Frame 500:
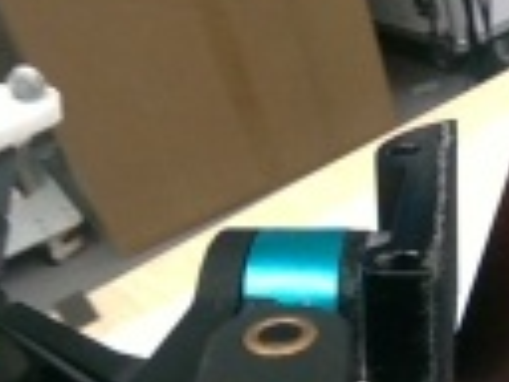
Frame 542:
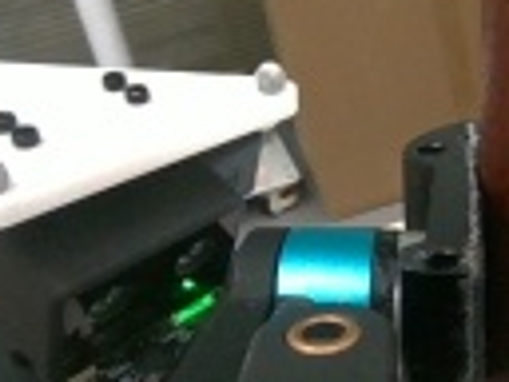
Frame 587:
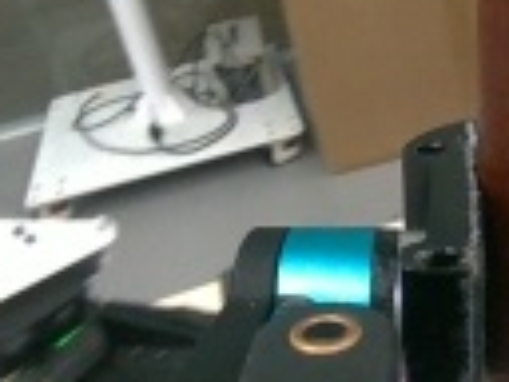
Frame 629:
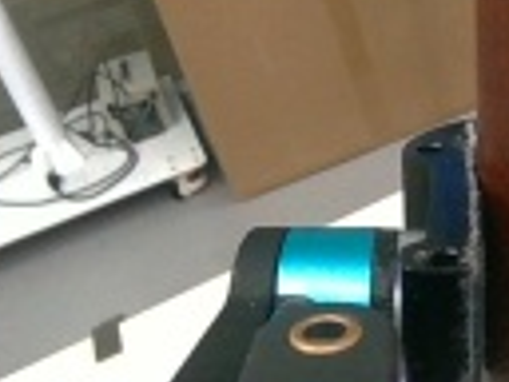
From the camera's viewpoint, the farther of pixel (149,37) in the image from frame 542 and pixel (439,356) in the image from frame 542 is pixel (149,37) in the image from frame 542.
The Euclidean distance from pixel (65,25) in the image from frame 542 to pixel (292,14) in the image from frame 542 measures 0.9 m.
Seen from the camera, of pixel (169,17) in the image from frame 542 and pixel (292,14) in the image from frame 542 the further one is pixel (169,17) in the image from frame 542.
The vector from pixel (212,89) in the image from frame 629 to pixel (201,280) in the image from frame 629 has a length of 0.4 m.
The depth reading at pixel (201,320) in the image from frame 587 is 0.4 m.
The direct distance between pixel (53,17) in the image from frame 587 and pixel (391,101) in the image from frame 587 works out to 1.1 m.
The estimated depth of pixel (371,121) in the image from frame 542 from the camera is 2.0 m.
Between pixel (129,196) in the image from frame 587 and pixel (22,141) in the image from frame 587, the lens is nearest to pixel (129,196) in the image from frame 587.
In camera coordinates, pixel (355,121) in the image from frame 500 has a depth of 2.2 m.
